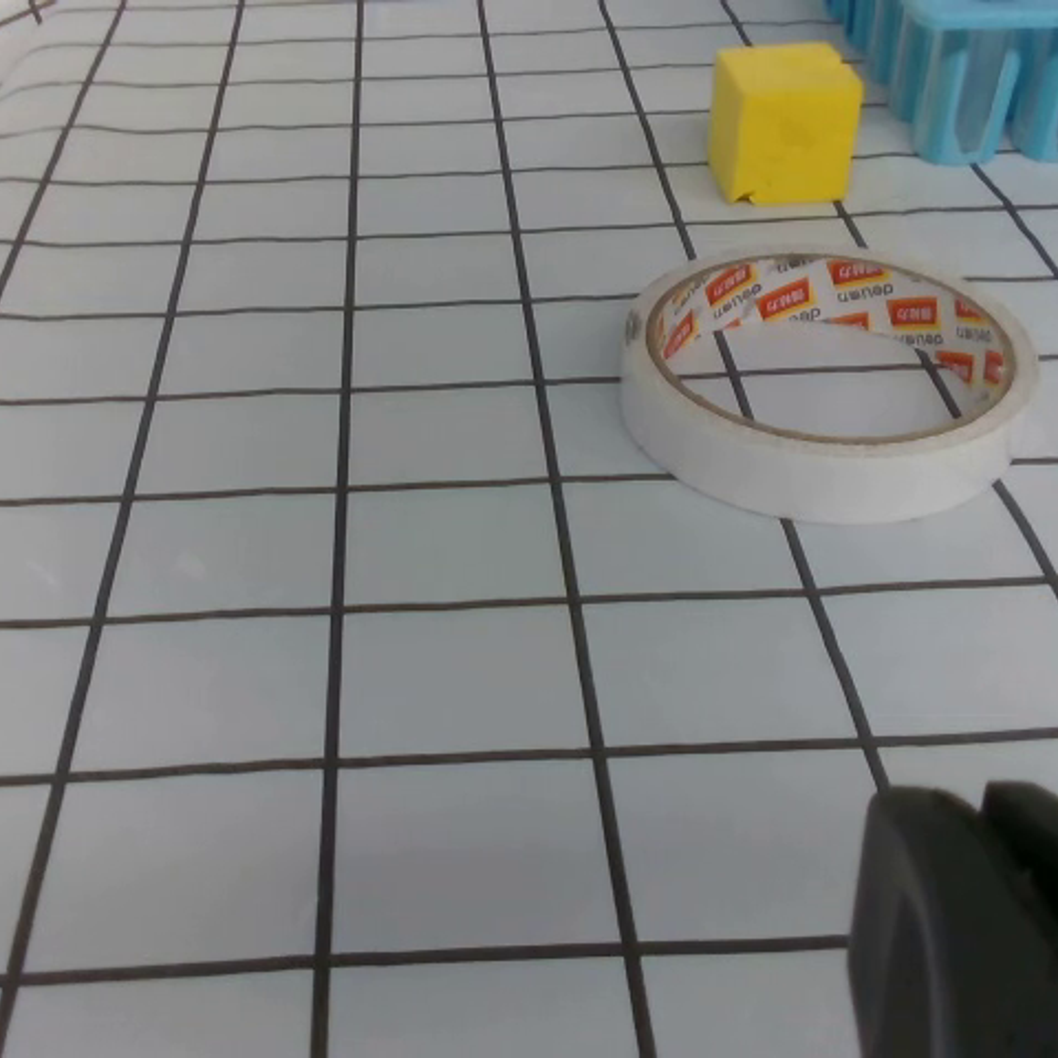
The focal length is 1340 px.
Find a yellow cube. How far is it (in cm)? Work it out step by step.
Position in the image: (787, 100)
Edge pixels: (786, 45), (786, 201)
Apparent size = 201 - 45 = 156 px
Physical size ~ 4.8 cm
Depth = focal length * physical size / apparent size = 1340 * 4.8 / 156 = 41.2 cm
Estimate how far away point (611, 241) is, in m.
0.408
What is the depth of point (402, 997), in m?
0.213
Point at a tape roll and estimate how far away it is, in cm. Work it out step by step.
Position in the image: (763, 468)
Edge pixels: (622, 366), (1028, 404)
Apparent size = sqrt((1028 - 622)**2 + (404 - 366)**2) = 408 px
Physical size ~ 9.1 cm
Depth = focal length * physical size / apparent size = 1340 * 9.1 / 408 = 29.9 cm
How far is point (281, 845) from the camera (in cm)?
23.6
